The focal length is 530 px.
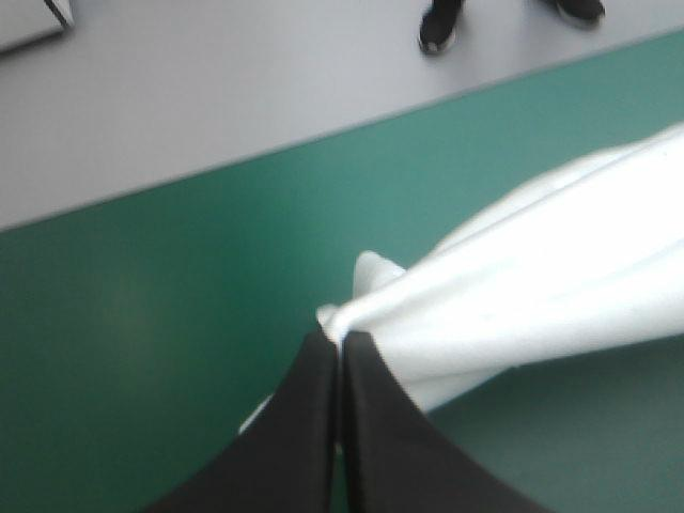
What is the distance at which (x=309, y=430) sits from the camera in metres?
0.08

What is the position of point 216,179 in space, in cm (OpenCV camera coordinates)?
(-10.7, -4.5, 46.5)

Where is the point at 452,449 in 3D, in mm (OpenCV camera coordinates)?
(16, 30, 73)

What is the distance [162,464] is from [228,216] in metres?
0.19

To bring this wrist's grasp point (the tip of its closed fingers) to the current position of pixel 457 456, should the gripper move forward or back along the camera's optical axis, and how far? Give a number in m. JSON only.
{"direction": "back", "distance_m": 0.049}

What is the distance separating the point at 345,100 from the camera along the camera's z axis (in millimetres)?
1507

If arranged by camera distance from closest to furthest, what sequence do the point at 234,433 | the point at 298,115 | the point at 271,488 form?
the point at 271,488 → the point at 234,433 → the point at 298,115

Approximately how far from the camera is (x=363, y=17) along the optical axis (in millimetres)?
1641

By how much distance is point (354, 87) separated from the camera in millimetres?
1526

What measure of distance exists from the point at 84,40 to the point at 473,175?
1.69 meters

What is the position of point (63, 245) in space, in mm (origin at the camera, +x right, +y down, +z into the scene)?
(-231, 13, 449)

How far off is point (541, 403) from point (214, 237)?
0.898 ft

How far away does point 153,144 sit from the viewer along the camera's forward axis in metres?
1.50

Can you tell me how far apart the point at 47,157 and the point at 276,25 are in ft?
2.58

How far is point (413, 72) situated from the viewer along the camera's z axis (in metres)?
1.53

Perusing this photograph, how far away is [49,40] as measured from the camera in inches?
68.54

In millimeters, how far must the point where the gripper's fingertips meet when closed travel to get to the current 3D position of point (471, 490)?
59

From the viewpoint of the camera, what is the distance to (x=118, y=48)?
169.3cm

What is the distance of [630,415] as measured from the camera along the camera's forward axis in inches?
13.44

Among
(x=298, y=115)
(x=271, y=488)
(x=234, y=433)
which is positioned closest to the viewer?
(x=271, y=488)

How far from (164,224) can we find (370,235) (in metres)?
0.17

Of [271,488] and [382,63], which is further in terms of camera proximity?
[382,63]

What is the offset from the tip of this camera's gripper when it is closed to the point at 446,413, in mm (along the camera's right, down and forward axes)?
(71, 91, 235)

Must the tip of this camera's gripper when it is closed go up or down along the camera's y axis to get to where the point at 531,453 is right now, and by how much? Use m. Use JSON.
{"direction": "down", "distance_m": 0.110}

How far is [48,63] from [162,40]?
1.222ft

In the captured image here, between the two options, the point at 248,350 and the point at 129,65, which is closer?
the point at 248,350

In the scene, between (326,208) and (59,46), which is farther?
(59,46)
